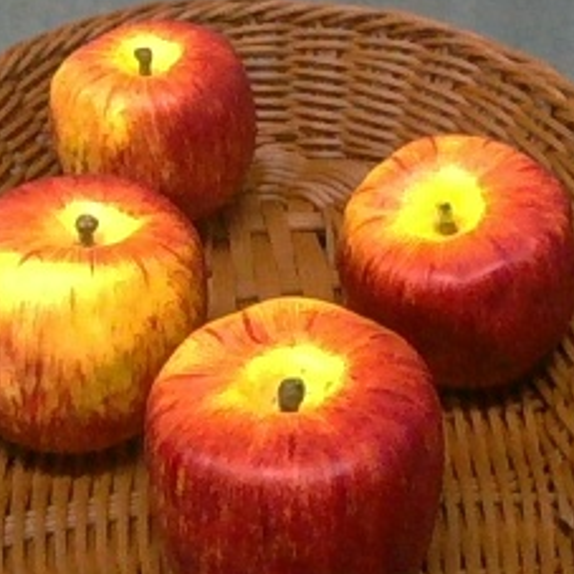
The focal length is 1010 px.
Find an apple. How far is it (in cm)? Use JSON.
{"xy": [292, 431], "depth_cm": 20.3}
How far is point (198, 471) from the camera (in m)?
0.203
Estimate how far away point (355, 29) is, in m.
0.407
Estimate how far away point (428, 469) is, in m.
0.212
